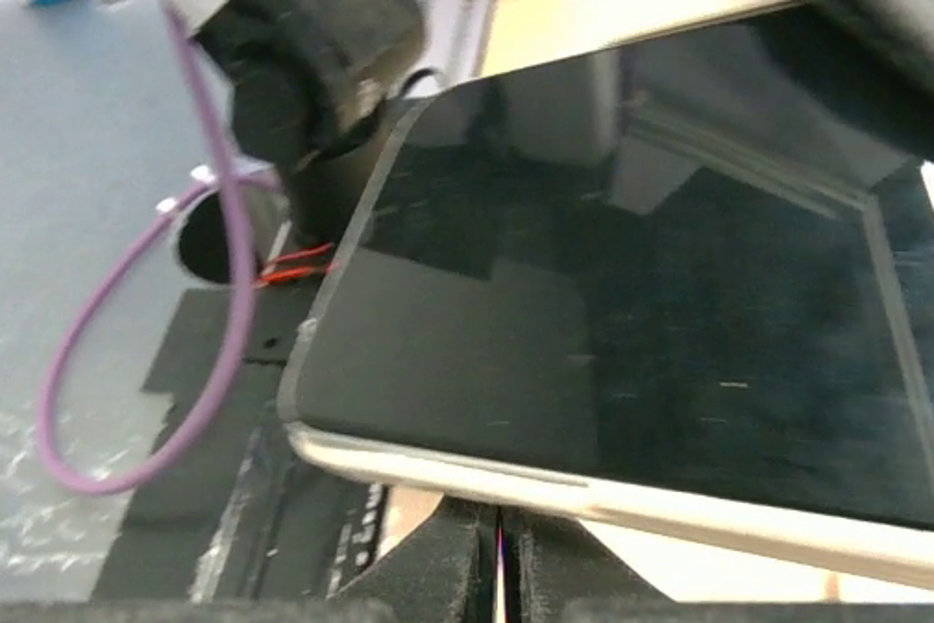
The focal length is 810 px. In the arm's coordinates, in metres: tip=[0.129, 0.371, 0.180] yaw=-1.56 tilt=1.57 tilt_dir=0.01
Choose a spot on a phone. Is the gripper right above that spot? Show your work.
Phone: at (670, 311)
Where the gripper would land: (500, 460)
Offset right in the image: about 0.027 m
Offset up in the image: about -0.016 m (measured parallel to the ground, though from here the point appears above the landing spot)
Image right, in the arm's axes = (cos(yaw), sin(yaw)) = (cos(-1.56), sin(-1.56)) = (0.011, -1.000)
Image up, in the arm's axes = (-sin(yaw), cos(yaw)) = (1.000, 0.011)
Move = offset right * image right + offset up * image up = 0.027 * (0.011, -1.000) + (-0.016) * (1.000, 0.011) = (-0.016, -0.027) m
Target = tip + move = (0.129, 0.371) + (-0.016, -0.027) = (0.113, 0.344) m
Length of the move = sqrt((-0.016)^2 + (-0.027)^2) = 0.031 m
Lined up (within 0.02 m)? 0.031 >= 0.02, so no
